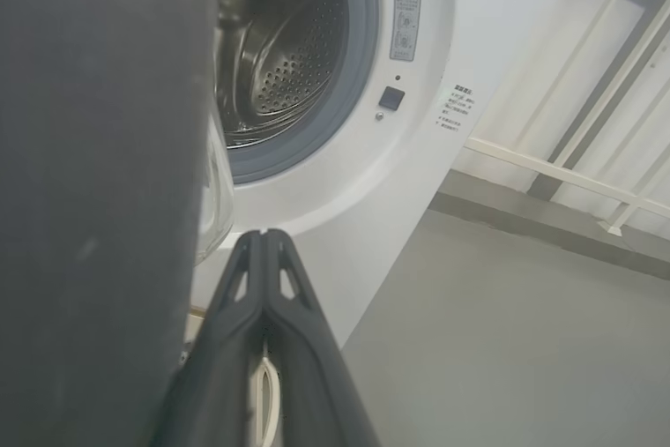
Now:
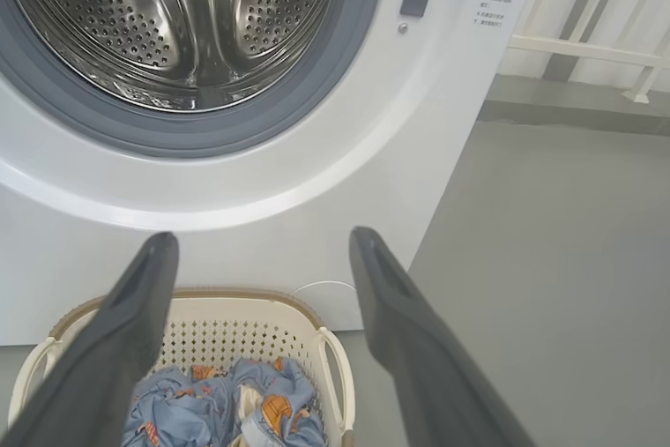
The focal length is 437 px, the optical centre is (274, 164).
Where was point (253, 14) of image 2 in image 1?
[270, 79]
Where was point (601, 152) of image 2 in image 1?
[568, 273]
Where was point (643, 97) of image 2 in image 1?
[616, 229]
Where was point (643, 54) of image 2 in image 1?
[621, 190]
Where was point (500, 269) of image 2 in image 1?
[446, 356]
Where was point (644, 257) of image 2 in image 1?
[586, 378]
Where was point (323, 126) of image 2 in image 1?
[301, 181]
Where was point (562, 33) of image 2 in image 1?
[550, 157]
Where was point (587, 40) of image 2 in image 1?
[572, 168]
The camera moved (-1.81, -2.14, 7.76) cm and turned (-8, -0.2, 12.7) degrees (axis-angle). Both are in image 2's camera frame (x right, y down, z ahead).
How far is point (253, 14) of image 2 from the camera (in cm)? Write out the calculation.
Same point in image 1: (270, 79)
Lens distortion: small
With the camera's turn undone = (270, 79) rotated by (8, 0.2, -12.7) degrees = (245, 17)
Parallax in x = 245 - 253 = -8 px, too small to triangulate
Estimated depth: about 66.4 cm
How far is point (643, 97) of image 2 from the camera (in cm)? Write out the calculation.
Same point in image 1: (616, 229)
Lens distortion: too large to triangulate
Estimated depth: about 137.1 cm
